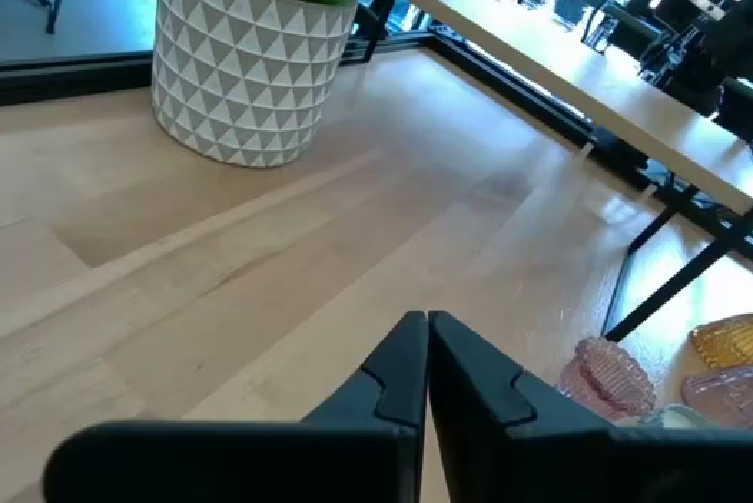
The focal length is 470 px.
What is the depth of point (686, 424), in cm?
29.0
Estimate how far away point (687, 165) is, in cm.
29.4
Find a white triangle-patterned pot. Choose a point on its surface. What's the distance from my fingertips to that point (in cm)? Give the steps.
Where the fingertips would meet: at (423, 330), depth ≈ 11.0 cm
White triangle-patterned pot: at (248, 43), depth ≈ 28.3 cm
Forward = object depth - fingertip depth = 28.3 - 11.0 = 17.3 cm
Right of the fingertips ≈ -9.1 cm
Down from the fingertips ≈ -14.5 cm
Total distance = √(forward² + right² + down²) = √(17.3² + (-9.1)² + (-14.5)²) = 24.3 cm
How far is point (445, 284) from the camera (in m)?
0.347
